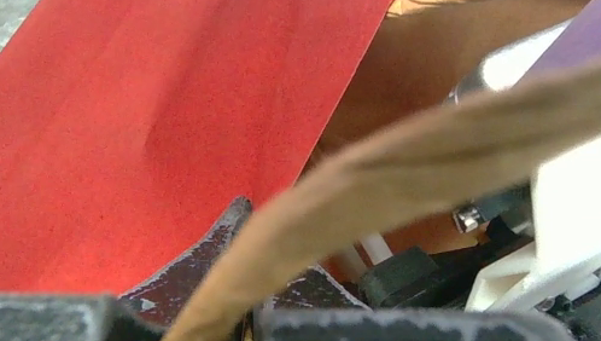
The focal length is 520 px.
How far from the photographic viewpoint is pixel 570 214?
0.101 meters

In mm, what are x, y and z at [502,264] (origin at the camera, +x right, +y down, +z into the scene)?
(45, 21, 120)

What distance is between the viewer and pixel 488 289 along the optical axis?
0.125 meters

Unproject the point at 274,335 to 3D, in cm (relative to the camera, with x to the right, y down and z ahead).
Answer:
(-0.2, 1.0, 3.4)

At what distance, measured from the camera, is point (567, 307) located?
0.145m

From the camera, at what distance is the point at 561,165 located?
10.2 cm

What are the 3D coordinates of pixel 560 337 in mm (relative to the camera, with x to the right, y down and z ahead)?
(17, 11, 35)

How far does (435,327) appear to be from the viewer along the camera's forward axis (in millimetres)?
34

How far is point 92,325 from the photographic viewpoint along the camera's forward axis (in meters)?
0.034

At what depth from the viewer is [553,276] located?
0.368ft

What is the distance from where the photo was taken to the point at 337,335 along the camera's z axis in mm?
34

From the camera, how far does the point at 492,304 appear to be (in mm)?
125
